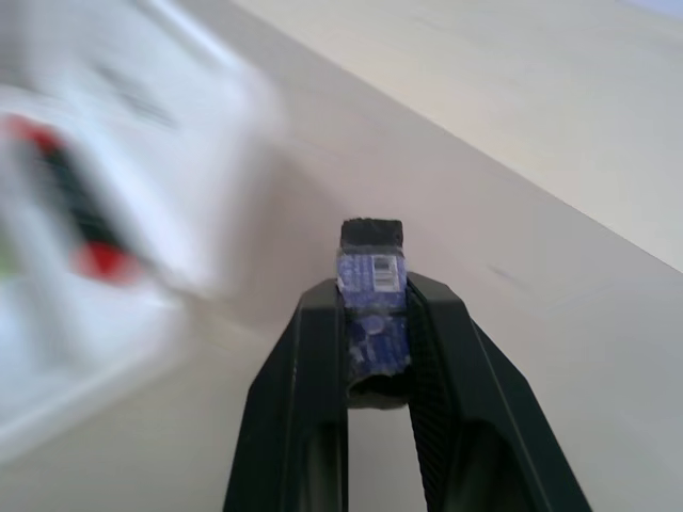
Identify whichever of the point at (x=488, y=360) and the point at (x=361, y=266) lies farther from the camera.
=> The point at (x=361, y=266), I'd say.
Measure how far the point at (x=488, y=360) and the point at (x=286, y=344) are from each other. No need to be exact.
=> Looks like 3 centimetres.
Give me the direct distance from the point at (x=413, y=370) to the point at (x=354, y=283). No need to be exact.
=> About 2 centimetres apart.
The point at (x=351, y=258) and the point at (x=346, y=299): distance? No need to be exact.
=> Roughly 1 centimetre in a straight line.
